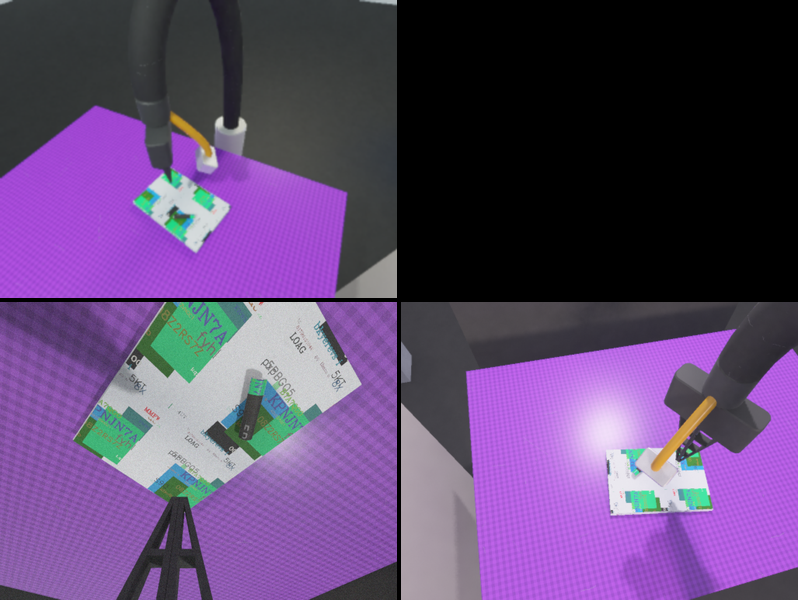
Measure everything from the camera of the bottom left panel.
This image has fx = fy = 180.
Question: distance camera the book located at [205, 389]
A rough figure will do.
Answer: Looks like 13cm.

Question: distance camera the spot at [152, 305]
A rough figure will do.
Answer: Looks like 11cm.

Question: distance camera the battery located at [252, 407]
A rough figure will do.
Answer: Looks like 12cm.

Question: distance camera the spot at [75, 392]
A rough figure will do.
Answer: Looks like 14cm.

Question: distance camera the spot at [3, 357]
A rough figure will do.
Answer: Looks like 13cm.

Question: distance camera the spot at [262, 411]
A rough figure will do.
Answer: Looks like 14cm.

